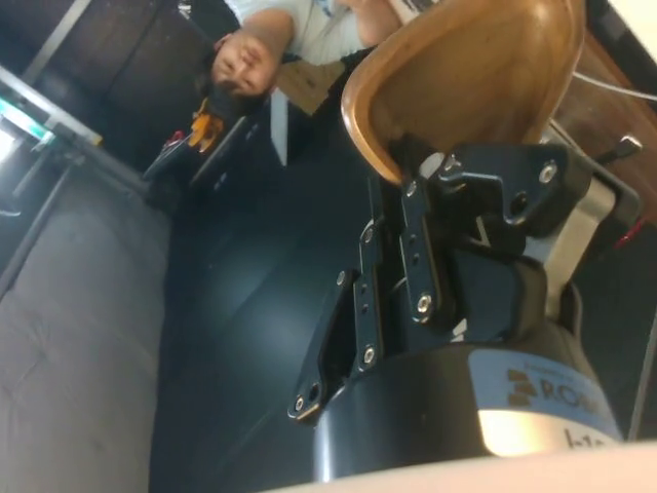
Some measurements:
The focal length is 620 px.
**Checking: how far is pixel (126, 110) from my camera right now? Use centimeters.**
383.7 centimeters

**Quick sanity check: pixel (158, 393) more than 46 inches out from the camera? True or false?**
True

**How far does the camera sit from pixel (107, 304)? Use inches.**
116.1 inches

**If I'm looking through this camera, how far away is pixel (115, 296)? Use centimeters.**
305.4 centimeters

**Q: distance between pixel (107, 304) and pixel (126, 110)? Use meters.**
1.442 meters

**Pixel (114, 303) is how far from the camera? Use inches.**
118.1 inches

